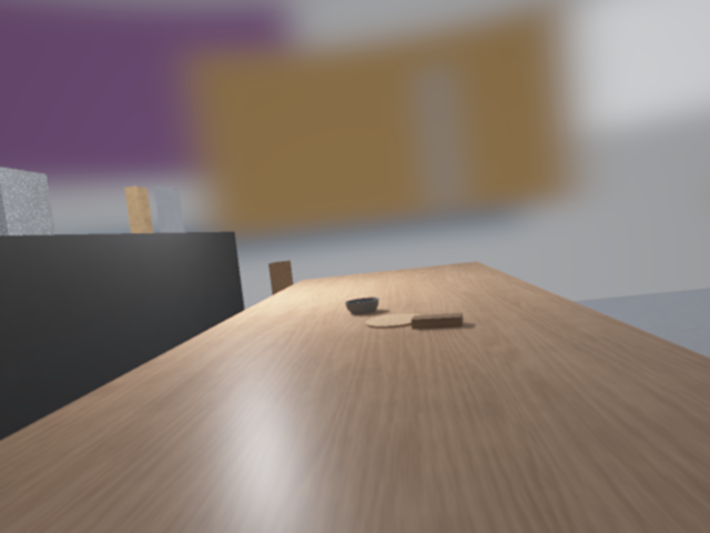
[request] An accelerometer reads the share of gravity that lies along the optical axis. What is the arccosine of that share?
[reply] ~86°.
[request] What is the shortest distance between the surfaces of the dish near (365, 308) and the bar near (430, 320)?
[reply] ~15.0 centimetres.
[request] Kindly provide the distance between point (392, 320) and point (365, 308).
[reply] ~10.7 centimetres.
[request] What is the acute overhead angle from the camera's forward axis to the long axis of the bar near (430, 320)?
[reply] ~73°.
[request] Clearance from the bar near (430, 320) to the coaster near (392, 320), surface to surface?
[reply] ~0.5 centimetres.
